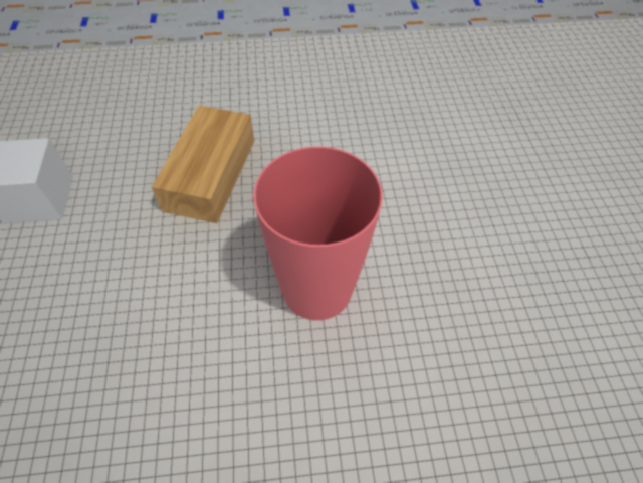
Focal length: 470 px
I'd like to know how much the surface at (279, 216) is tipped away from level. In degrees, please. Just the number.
85
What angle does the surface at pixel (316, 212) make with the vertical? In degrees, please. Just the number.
5
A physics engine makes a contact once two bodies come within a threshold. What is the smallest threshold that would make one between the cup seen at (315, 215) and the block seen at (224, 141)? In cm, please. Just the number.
7.0
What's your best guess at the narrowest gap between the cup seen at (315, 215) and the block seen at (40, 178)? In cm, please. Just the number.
18.4
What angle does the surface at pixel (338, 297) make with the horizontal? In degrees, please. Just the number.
84
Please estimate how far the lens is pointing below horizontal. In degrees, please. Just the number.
56
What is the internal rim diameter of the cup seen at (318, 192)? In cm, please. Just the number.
6.8
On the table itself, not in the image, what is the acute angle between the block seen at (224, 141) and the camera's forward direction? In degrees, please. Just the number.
13
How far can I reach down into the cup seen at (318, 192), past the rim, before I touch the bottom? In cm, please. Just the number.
10.5
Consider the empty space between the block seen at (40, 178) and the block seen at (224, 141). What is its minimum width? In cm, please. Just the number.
7.9
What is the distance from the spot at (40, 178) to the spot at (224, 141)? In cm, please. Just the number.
13.9
